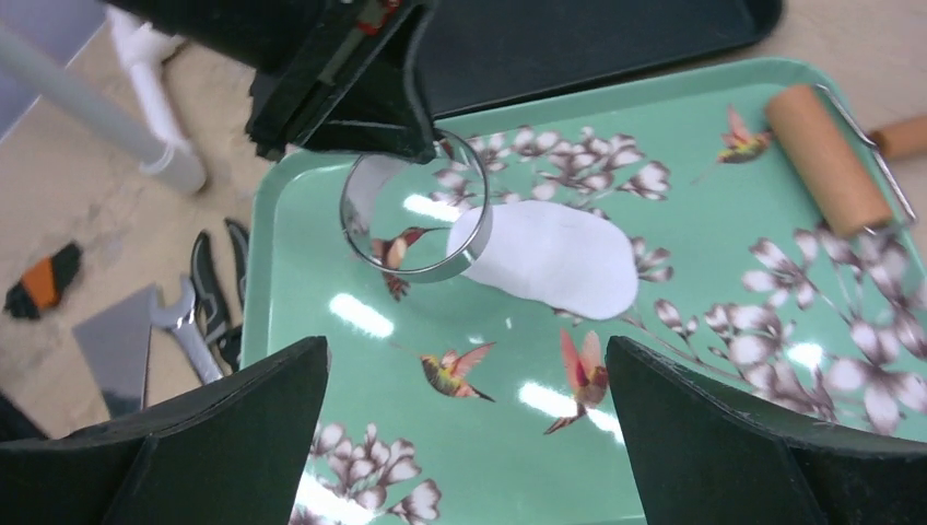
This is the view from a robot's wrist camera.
Question: how much do we shift the wrist sideways to center the fingers on the rolling pin at (839, 181)
A. left 23.0cm
B. right 23.0cm
Answer: B

Question: fingertips to the green tray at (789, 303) under 10cm?
A. No
B. Yes
Answer: A

